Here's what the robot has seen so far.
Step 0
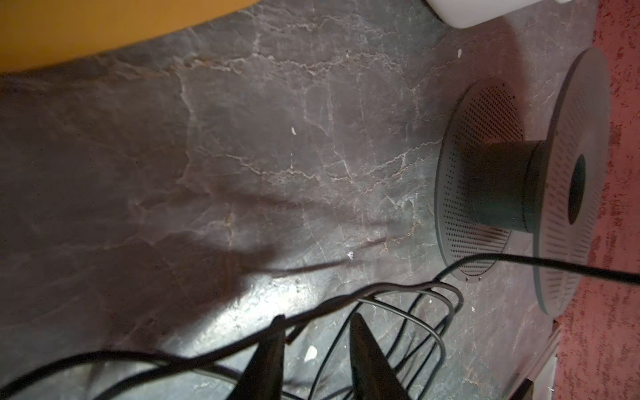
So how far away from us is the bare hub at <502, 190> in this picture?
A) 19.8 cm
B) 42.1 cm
A
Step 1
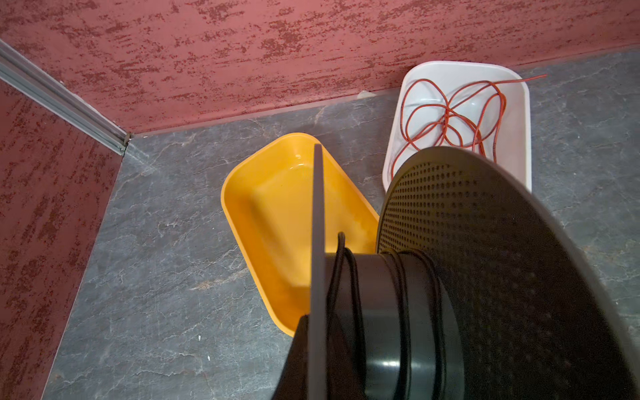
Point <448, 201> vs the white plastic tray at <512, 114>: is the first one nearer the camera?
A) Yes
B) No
A
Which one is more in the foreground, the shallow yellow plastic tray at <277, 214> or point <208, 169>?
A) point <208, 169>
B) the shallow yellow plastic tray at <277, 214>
B
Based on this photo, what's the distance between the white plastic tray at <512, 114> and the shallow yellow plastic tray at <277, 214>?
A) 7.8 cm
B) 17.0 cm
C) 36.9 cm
C
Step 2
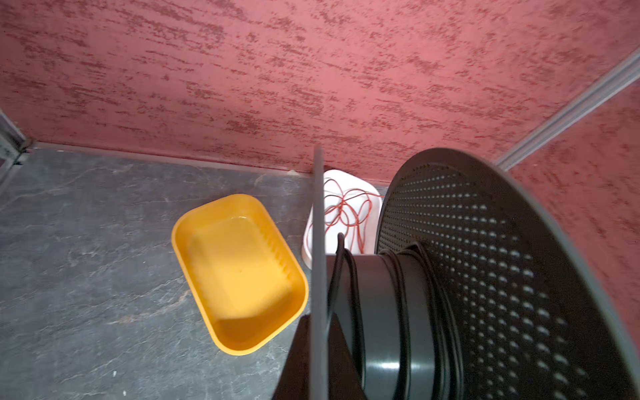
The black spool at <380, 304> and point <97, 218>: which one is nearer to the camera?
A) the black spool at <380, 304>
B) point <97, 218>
A
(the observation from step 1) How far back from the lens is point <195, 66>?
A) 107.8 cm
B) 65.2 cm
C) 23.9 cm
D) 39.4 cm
D
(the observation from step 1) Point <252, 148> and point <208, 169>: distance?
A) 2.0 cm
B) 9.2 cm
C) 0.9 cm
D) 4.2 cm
B
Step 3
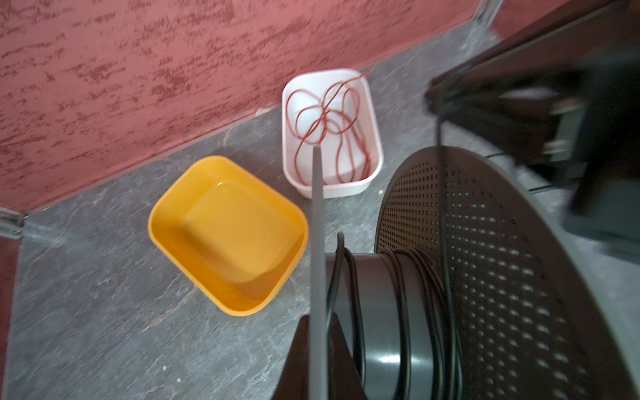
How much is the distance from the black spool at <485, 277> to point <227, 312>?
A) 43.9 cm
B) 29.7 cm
B
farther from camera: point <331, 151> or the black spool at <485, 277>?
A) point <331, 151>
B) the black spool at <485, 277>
A
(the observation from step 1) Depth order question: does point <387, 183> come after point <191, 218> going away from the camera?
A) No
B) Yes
A
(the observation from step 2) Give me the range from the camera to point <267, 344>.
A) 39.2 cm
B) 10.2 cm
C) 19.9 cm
A
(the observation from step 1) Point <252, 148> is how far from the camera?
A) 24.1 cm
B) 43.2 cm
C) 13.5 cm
B
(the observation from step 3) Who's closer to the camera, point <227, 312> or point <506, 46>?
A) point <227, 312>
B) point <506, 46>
B
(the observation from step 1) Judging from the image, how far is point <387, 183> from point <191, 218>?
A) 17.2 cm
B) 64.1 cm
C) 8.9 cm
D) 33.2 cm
D
